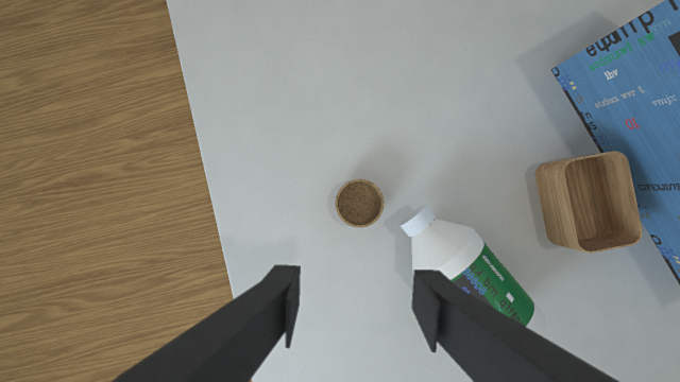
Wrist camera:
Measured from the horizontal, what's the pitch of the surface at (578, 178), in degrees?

0

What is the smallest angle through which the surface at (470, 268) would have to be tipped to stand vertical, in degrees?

81

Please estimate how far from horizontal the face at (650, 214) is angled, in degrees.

90

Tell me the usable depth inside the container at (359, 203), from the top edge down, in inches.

0.7

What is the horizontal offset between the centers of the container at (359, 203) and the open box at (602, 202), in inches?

8.1

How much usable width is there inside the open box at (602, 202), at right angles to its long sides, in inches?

2.1

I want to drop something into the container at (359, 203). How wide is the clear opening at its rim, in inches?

1.6

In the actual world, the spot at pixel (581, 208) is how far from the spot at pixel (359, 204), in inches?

8.6

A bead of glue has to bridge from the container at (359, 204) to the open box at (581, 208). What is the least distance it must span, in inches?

6.0

